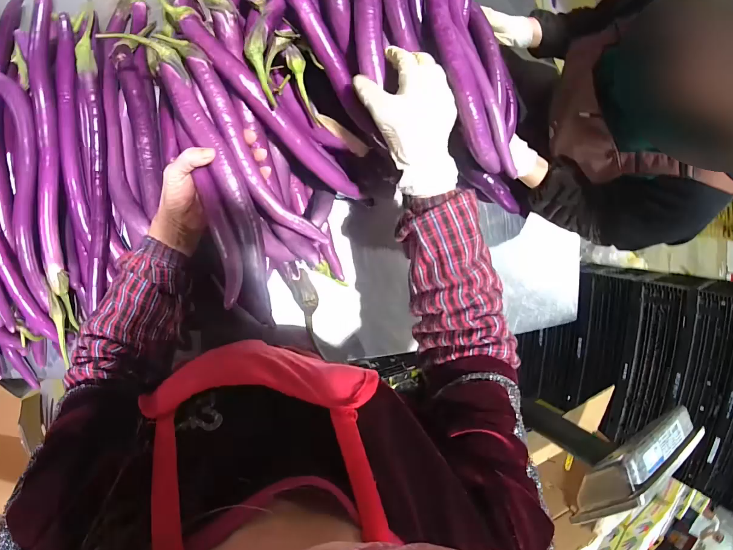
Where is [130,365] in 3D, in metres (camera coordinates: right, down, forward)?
(-0.239, 0.094, 0.316)

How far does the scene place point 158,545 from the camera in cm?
13.6

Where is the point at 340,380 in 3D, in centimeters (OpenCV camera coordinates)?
(-2.0, 9.0, 30.8)

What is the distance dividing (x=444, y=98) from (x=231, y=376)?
34.4cm

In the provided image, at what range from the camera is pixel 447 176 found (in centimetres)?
37.9

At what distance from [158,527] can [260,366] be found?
15.3 centimetres

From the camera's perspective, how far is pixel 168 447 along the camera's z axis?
0.20 meters

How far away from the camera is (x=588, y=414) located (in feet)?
2.44

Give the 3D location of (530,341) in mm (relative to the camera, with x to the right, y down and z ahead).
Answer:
(807, 312, 1656)

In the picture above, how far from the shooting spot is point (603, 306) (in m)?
1.23

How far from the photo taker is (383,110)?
35.1 centimetres

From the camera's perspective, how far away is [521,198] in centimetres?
68.1

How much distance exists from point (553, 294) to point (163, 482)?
792 millimetres

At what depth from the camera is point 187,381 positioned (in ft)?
0.84

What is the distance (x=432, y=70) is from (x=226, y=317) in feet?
1.49

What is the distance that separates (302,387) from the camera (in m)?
0.27

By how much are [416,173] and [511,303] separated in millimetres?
459
